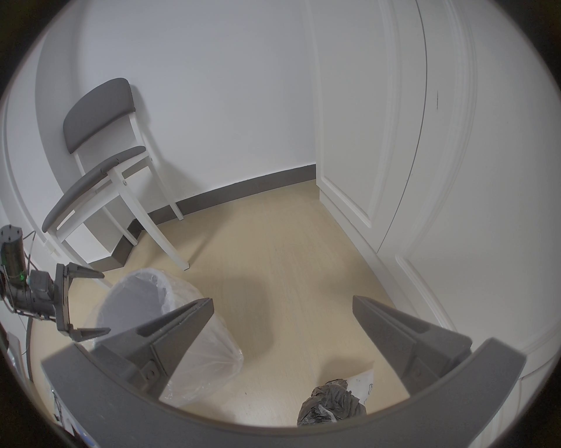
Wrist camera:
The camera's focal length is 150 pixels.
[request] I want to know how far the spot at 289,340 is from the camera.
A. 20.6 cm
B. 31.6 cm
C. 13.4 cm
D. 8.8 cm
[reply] B
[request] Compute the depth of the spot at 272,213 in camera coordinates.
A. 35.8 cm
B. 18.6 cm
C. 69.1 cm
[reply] C
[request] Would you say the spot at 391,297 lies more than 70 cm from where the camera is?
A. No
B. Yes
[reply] A
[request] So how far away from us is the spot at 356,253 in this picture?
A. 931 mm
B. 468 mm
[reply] B
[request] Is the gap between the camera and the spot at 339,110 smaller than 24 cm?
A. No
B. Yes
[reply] A
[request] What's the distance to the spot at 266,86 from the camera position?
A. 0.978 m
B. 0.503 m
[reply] B
